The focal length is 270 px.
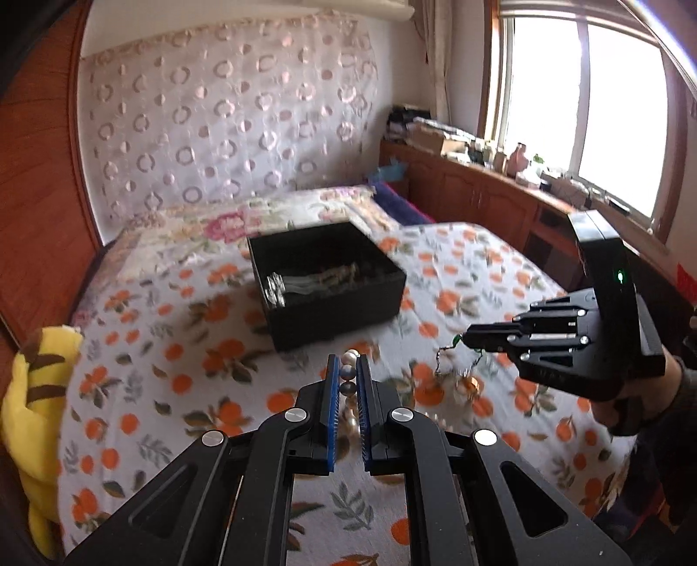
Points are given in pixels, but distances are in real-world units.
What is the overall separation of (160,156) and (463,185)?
6.955 feet

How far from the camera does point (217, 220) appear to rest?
1093 mm

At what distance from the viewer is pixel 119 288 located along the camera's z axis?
0.943 ft

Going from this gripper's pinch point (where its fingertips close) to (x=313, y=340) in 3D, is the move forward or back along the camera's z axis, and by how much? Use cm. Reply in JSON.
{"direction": "forward", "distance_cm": 10.8}

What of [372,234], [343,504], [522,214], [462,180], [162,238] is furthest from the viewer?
[462,180]

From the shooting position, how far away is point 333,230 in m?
0.319

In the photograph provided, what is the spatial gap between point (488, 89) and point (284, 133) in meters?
1.603

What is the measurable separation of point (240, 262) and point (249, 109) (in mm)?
1845

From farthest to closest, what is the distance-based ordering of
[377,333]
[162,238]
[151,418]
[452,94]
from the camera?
1. [452,94]
2. [162,238]
3. [377,333]
4. [151,418]

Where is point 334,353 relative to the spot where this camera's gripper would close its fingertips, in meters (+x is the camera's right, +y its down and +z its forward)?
(-0.012, 0.017, 0.106)

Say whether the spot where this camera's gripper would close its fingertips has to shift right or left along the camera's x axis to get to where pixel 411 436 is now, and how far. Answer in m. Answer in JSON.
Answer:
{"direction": "right", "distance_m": 0.018}

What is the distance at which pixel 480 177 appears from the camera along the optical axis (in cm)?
130.9

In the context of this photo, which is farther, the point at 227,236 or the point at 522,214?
the point at 522,214

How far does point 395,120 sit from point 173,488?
2435 millimetres

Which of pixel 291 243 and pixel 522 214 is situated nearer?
pixel 291 243

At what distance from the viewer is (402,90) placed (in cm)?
180.5

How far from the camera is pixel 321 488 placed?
14.4 cm

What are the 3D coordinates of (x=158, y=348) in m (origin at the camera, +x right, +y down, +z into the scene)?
(-0.194, 0.054, 0.220)

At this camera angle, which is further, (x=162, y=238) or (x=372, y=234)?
(x=162, y=238)

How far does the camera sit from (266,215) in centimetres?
113.1

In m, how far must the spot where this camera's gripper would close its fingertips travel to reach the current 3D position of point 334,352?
0.109

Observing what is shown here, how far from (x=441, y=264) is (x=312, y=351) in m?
0.228

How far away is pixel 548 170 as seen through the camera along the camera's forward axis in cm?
121.3

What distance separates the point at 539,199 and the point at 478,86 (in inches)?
45.77

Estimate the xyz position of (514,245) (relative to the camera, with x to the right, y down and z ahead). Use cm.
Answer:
(90.3, -27.5, 123.5)

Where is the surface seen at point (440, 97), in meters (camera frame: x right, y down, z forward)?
(0.739, -1.590, 1.617)

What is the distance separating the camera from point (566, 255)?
944 mm
